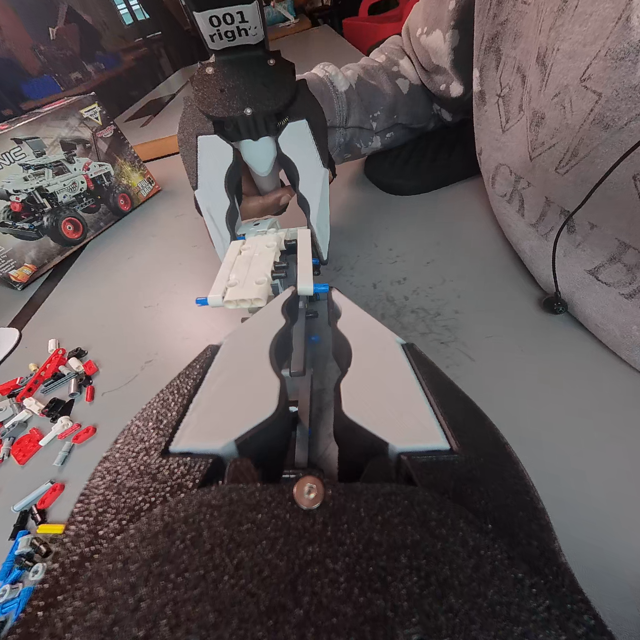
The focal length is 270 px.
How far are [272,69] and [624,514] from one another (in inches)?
12.95

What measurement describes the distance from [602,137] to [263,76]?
0.212 m

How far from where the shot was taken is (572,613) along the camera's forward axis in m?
0.041

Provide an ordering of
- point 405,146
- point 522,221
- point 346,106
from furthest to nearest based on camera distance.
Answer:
point 405,146, point 346,106, point 522,221

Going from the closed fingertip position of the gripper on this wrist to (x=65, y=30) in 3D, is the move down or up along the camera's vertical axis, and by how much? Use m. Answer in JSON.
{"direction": "up", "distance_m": 2.406}

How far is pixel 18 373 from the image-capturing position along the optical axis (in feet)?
0.885

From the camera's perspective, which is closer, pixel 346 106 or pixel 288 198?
pixel 288 198

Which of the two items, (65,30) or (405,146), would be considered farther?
(65,30)

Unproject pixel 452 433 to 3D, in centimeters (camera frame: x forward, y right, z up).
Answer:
(6.7, 3.3, -2.8)

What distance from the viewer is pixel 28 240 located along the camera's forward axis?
35.7 centimetres

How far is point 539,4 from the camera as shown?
164 millimetres

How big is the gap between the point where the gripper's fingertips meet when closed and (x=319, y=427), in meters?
0.091

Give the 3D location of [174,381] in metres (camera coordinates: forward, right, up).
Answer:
(0.080, -0.043, -0.018)

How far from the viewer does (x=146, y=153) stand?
59.7 centimetres

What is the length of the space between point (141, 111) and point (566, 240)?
1.123 metres

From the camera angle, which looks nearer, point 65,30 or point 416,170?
point 416,170

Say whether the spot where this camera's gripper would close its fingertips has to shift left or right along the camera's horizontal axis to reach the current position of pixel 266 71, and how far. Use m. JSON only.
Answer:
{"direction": "left", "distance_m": 0.038}

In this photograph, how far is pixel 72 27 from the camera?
2303 millimetres

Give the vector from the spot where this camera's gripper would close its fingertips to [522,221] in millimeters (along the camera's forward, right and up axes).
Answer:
(64, 163, 65)

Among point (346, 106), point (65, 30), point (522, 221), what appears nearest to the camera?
point (522, 221)

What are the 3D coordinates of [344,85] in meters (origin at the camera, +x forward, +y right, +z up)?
(0.272, 0.025, 0.237)

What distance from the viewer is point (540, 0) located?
0.163 metres

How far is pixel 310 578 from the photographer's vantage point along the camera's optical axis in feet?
0.136

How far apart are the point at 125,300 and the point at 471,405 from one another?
1.174ft

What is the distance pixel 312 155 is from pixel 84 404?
0.899 feet

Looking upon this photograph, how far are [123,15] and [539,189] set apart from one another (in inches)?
194.15

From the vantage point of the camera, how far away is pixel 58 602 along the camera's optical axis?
0.137 ft
